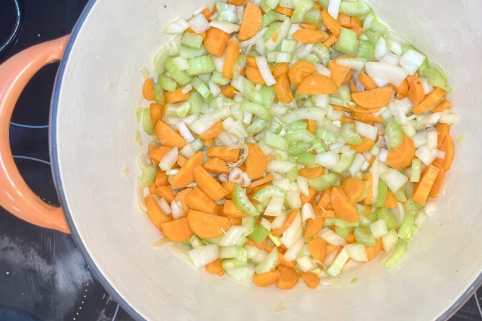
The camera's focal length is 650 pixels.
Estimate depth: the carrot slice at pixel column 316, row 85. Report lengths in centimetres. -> About 41 centimetres.
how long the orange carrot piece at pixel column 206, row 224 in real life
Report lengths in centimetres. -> I'd say 3 centimetres.
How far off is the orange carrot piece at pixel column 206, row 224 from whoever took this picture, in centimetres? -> Looks like 41 centimetres.
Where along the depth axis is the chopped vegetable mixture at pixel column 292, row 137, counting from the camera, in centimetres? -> Estimated at 42 centimetres.
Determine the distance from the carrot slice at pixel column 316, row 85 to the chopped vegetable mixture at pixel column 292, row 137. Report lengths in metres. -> Looks like 0.04 metres.
